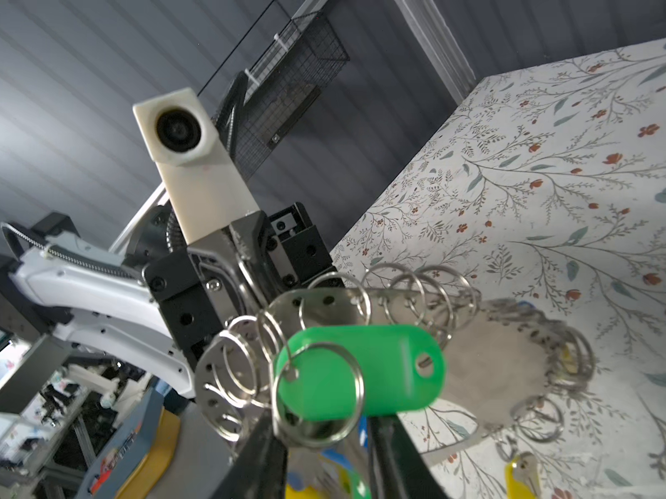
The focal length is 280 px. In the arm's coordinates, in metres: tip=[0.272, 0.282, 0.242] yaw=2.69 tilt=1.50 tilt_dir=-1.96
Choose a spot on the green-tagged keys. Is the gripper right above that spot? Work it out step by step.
Green-tagged keys: at (359, 371)
Where the gripper would land: below the image
Gap right in the image ≈ 0.028 m
Gap up in the image ≈ -0.011 m (measured in the arm's xy plane; from this camera angle, the point appears above the landing spot)
Image right, in the arm's axes = (cos(yaw), sin(yaw)) = (cos(2.69), sin(2.69)) = (-0.900, 0.436)
Image up, in the arm's axes = (-sin(yaw), cos(yaw)) = (-0.436, -0.900)
Move = gap right × image right + gap up × image up = 0.028 × (-0.900, 0.436) + (-0.011) × (-0.436, -0.900) = (-0.020, 0.022) m
New position = tip + move = (0.272, 0.282) + (-0.020, 0.022) = (0.252, 0.304) m
Length of the move = √((-0.020)² + 0.022²) = 0.030 m
Lined up (within 0.02 m)? 0.030 ≥ 0.02, so no
